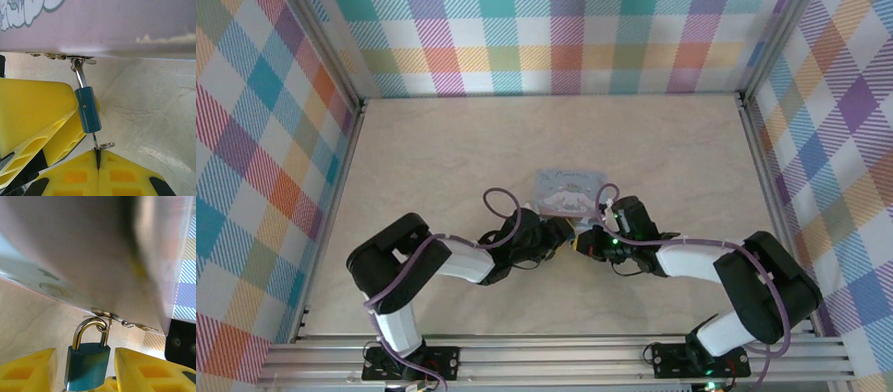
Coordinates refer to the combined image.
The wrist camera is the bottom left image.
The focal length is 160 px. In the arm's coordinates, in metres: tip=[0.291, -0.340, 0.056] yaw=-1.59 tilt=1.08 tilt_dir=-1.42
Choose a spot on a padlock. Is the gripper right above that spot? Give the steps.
Padlock: at (87, 367)
Spot straight below the gripper: (85, 355)
Offset right in the picture ≈ -0.005 m
Offset up in the picture ≈ -0.003 m
Picture right, in the arm's axes = (cos(yaw), sin(yaw)) = (cos(-1.59), sin(-1.59)) = (-0.019, -1.000)
Picture up, in the arm's axes = (-sin(yaw), cos(yaw)) = (1.000, -0.019)
Move = offset right · picture right + offset up · picture up = -0.005 · (-0.019, -1.000) + (-0.003) · (1.000, -0.019) = (-0.003, 0.005) m
Goal = tip + move = (0.291, -0.340) + (-0.003, 0.005) = (0.288, -0.335) m
Distance to move = √((-0.003)² + 0.005²) = 0.006 m
Lined up (within 0.02 m)? 0.006 < 0.02, so yes
